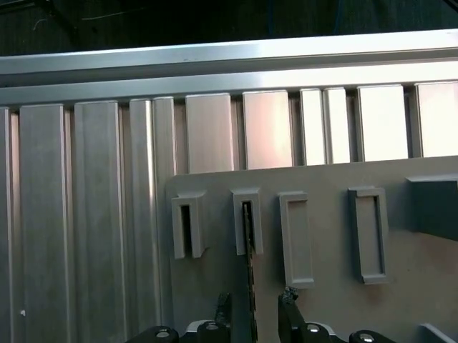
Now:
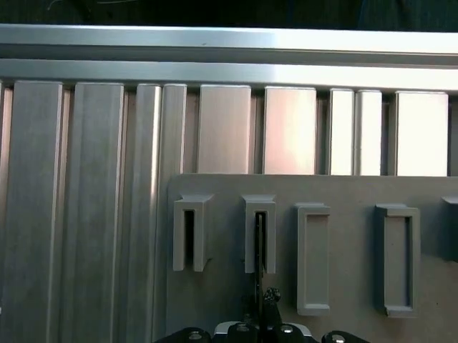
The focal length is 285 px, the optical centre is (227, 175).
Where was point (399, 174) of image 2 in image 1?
[366, 159]
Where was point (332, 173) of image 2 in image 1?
[308, 163]
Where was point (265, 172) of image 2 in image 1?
[249, 168]
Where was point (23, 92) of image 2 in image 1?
[28, 115]
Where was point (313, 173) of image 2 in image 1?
[291, 165]
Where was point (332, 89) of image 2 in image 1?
[301, 90]
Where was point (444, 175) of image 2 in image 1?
[406, 157]
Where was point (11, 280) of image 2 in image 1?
[31, 283]
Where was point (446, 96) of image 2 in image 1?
[402, 87]
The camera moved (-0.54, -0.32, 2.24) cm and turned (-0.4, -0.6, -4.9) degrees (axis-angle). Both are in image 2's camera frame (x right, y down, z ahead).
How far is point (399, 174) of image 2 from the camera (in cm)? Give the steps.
In image 1: (366, 159)
Lens distortion: small
Corrected for the turn = (366, 159) rotated by (0.4, 0.6, 4.9) degrees = (371, 169)
Disparity in x = 371 − 399 = -28 px
Pixels from centre = 371 − 227 = 144 px
Depth = (focal length × move right − pixels from centre × move ahead) ÷ disparity = (285 × (-0.54) − 144 × 2.24) ÷ (-28) = (-153.9 − 322.56) ÷ (-28) = -476.46 ÷ (-28) = 17.0 cm
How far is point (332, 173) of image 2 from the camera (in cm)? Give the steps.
In image 1: (308, 163)
Lens distortion: small
Corrected for the turn = (308, 163) rotated by (0.4, 0.6, 4.9) degrees = (312, 168)
Disparity in x = 312 − 332 = -20 px
Pixels from centre = 312 − 227 = 85 px
Depth = (focal length × move right − pixels from centre × move ahead) ÷ disparity = (285 × (-0.54) − 85 × 2.24) ÷ (-20) = (-153.9 − 190.4) ÷ (-20) = -344.3 ÷ (-20) = 17.2 cm
